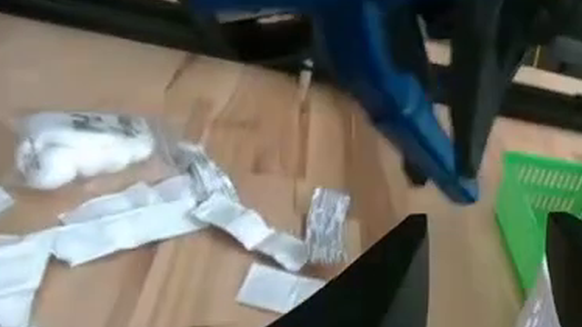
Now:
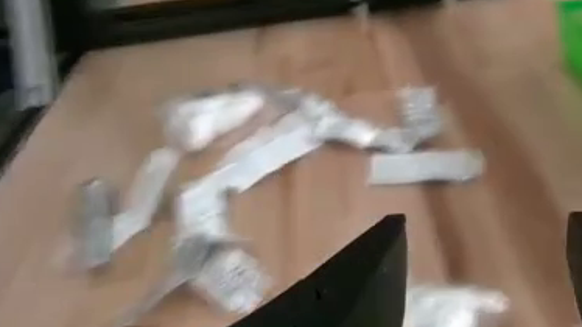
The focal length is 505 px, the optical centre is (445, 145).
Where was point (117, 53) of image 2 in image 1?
[6, 23]
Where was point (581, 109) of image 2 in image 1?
[492, 274]
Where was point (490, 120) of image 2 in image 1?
hidden
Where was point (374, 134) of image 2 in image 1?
[264, 236]
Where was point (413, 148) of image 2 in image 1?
[300, 268]
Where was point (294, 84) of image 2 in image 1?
[201, 138]
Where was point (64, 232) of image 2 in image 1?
out of view
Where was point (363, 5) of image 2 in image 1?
[309, 72]
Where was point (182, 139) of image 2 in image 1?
[30, 172]
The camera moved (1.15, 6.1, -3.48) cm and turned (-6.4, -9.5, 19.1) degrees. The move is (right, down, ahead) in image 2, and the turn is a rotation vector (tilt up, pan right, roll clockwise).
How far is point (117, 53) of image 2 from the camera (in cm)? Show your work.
Match in image 1: (6, 23)
Lens distortion: too large to triangulate
Estimated depth ≈ 55.6 cm
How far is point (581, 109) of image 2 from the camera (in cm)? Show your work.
Match in image 1: (492, 274)
Lens distortion: small
Without the rotation = (492, 274) rotated by (6.4, 9.5, -19.1) degrees = (607, 183)
Shift in y = 183 - 109 = 74 px
Pixels from centre = 183 - 145 = 38 px
Depth = (focal length · move down - pixels from centre · move ahead) / shift = (505 · 6.1 - 38 · (-3.48)) / 74 = (3080.5 - (-132.24)) / 74 = 3212.74 / 74 = 43.4 cm
